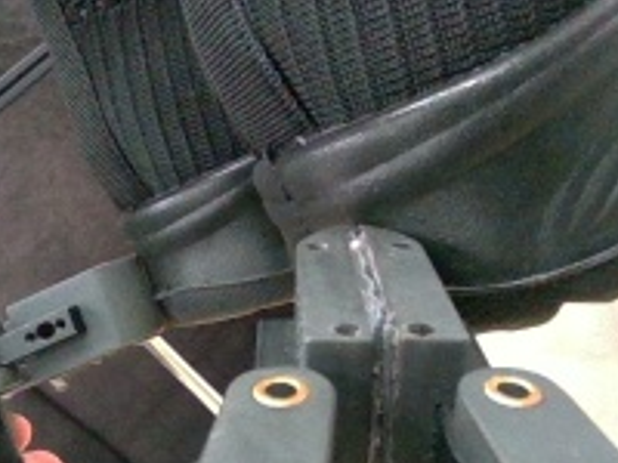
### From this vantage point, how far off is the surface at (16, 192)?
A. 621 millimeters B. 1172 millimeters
B

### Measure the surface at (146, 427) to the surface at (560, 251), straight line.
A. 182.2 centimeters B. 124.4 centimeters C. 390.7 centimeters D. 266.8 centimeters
B

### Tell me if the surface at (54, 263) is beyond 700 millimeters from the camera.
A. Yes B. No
A

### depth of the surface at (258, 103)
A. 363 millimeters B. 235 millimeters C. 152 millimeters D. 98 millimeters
C

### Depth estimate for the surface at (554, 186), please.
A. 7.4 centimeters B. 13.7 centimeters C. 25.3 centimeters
B

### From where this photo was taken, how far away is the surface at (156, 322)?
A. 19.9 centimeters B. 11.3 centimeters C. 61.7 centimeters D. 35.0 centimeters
A

